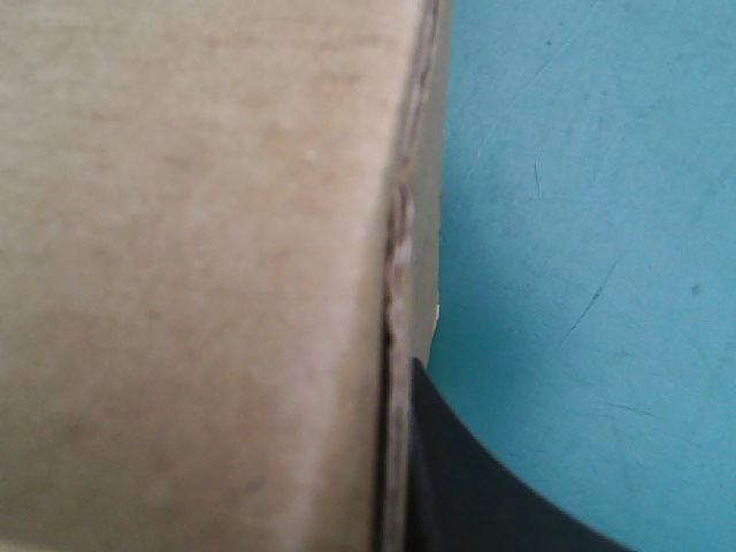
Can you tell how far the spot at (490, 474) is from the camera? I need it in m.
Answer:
0.076
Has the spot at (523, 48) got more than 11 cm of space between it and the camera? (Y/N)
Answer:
Y
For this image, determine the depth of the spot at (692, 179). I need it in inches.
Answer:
8.8
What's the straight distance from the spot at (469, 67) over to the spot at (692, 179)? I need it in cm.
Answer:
9.9
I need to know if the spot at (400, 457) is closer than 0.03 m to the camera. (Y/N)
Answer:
N
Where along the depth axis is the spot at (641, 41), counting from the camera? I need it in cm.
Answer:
22.9
